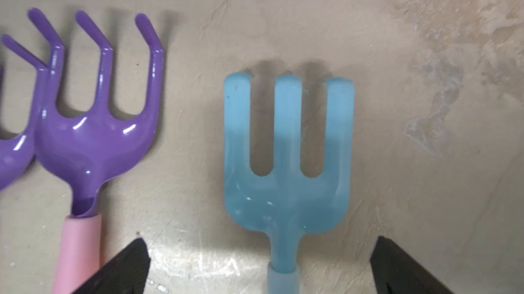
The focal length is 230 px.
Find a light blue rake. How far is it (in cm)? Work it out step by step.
Pixel: (283, 204)
Edge pixels: (225, 202), (347, 208)
Apparent span = sqrt((347 - 225)^2 + (208 - 202)^2) = 122 px
Real span ≈ 6.4 cm
Depth = focal length * real span / apparent span = 230 * 6.4 / 122 = 12.1 cm
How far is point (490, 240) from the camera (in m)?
0.145
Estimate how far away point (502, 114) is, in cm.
15.1
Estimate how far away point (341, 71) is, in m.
0.153
